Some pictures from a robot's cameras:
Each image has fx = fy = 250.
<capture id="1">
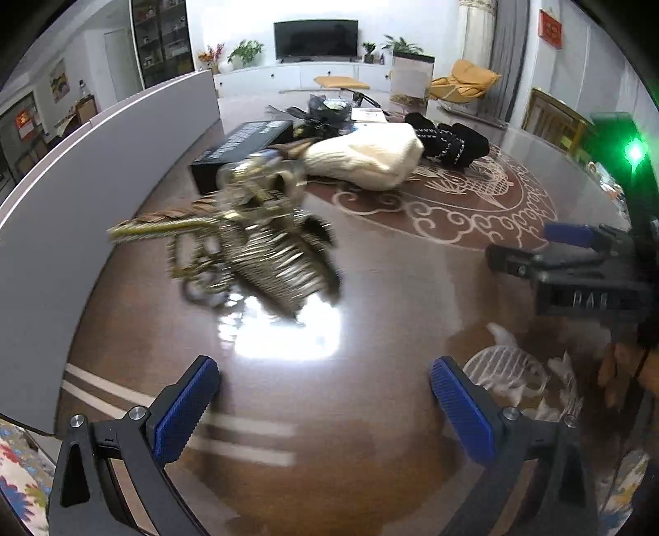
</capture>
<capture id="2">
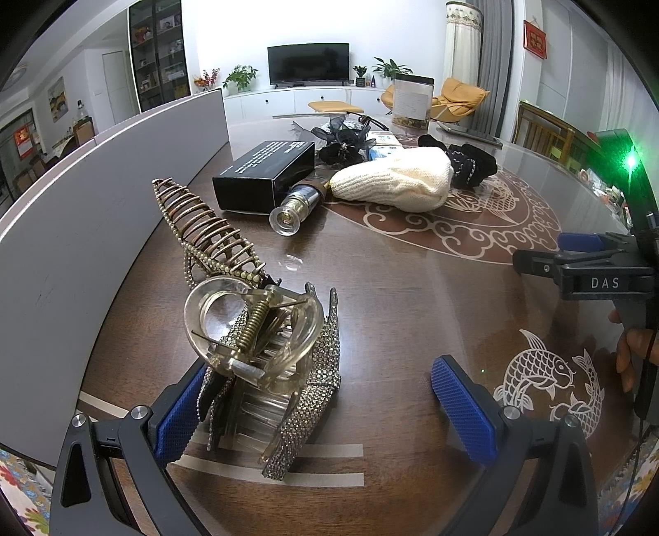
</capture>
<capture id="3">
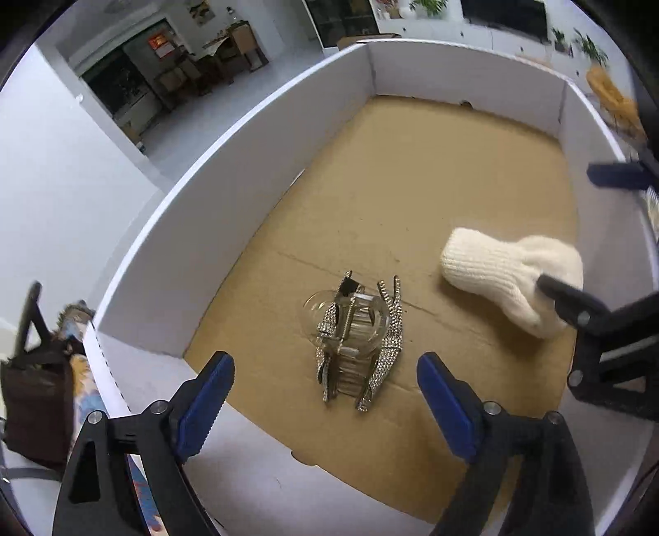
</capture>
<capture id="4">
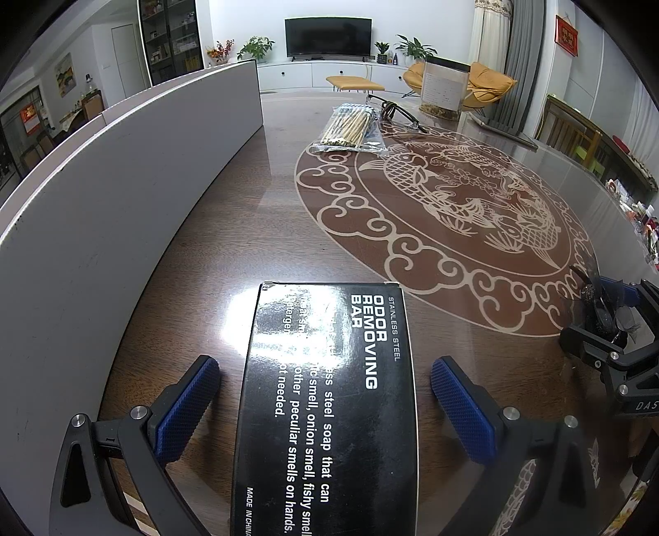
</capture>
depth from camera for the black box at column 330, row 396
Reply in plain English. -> I'd estimate 8.6 centimetres.
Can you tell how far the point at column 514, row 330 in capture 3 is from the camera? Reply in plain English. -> About 13.2 centimetres.
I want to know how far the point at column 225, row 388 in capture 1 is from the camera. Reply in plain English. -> Estimated at 10.6 centimetres.
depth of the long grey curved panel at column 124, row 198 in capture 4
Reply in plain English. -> 10.7 centimetres from the camera.
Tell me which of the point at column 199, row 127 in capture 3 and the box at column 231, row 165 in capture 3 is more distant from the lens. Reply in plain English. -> I'd go with the point at column 199, row 127 in capture 3.
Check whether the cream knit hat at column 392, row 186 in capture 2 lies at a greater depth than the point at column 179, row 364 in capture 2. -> Yes.
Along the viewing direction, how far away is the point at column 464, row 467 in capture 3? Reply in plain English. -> Estimated at 10.7 centimetres.
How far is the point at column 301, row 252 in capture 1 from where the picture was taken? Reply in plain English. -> 11.7 centimetres from the camera.
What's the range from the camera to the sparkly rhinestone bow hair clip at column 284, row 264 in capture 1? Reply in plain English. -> About 11.4 centimetres from the camera.
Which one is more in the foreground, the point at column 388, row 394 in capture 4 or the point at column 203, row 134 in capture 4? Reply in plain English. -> Pretty sure it's the point at column 388, row 394 in capture 4.
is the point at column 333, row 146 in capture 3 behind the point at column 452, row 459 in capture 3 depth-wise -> Yes.
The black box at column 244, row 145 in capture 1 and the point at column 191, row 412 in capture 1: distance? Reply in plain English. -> About 19.1 centimetres, straight-line.
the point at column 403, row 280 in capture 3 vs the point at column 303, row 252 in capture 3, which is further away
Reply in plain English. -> Looks like the point at column 303, row 252 in capture 3.
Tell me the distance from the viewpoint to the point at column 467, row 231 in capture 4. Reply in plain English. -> Approximately 17.0 centimetres.
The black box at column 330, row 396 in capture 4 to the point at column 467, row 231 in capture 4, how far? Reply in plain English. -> Approximately 15.9 centimetres.
